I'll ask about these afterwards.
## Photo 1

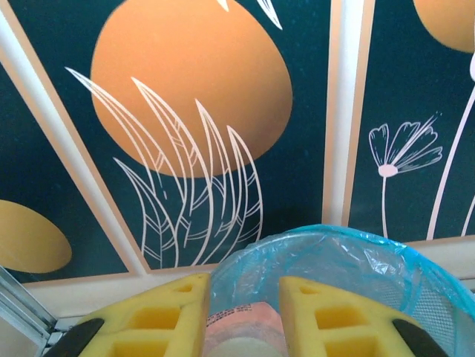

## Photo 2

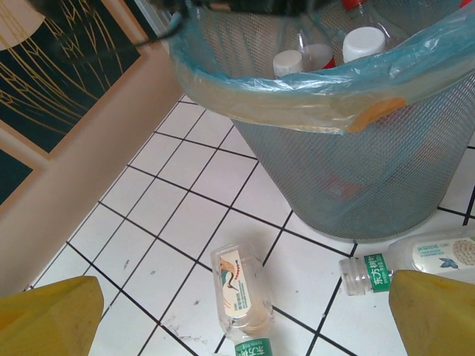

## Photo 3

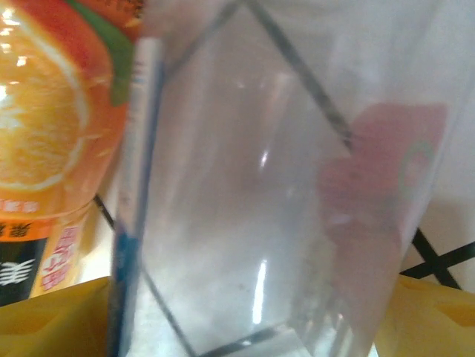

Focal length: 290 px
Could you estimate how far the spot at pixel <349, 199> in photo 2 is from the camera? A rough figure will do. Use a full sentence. The distance from the camera to the spot at pixel <349, 199> in photo 2 is 28 centimeters.
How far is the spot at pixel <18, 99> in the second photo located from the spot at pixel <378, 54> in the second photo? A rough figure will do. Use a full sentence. The real-world distance between the spot at pixel <18, 99> in the second photo and the spot at pixel <378, 54> in the second photo is approximately 63 centimeters.
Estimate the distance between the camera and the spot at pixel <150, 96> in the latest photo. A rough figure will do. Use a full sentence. Measured from the camera, the spot at pixel <150, 96> in the latest photo is 11 centimeters away.
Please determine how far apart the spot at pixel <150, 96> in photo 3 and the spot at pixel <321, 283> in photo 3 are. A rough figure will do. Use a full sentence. distance from the spot at pixel <150, 96> in photo 3 to the spot at pixel <321, 283> in photo 3 is roughly 9 centimeters
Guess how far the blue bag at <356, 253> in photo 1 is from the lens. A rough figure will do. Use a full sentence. Relative to the camera, the blue bag at <356, 253> in photo 1 sits at a depth of 31 centimeters.
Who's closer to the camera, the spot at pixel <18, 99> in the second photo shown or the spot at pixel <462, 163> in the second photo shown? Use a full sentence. Measured from the camera, the closer of the spot at pixel <18, 99> in the second photo shown and the spot at pixel <462, 163> in the second photo shown is the spot at pixel <462, 163> in the second photo shown.
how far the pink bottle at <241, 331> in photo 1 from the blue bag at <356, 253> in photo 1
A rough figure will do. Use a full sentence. Between the pink bottle at <241, 331> in photo 1 and the blue bag at <356, 253> in photo 1, the distance is 23 centimeters.
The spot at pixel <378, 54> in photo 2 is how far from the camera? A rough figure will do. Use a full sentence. The depth at the spot at pixel <378, 54> in photo 2 is 14 centimeters.
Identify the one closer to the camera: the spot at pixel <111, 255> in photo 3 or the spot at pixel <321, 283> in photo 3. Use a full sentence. For the spot at pixel <111, 255> in photo 3 versus the spot at pixel <321, 283> in photo 3, closer to the camera is the spot at pixel <321, 283> in photo 3.
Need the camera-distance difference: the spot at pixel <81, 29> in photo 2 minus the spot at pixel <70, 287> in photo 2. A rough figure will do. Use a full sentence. The depth offset of the spot at pixel <81, 29> in photo 2 relative to the spot at pixel <70, 287> in photo 2 is 51 centimeters.
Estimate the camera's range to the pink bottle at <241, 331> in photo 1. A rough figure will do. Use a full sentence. The camera is separated from the pink bottle at <241, 331> in photo 1 by 11 centimeters.
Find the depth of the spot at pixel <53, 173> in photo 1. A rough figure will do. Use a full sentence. As far as I can tell, the spot at pixel <53, 173> in photo 1 is 40 centimeters from the camera.
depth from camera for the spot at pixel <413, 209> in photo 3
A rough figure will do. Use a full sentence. The depth of the spot at pixel <413, 209> in photo 3 is 8 centimeters.
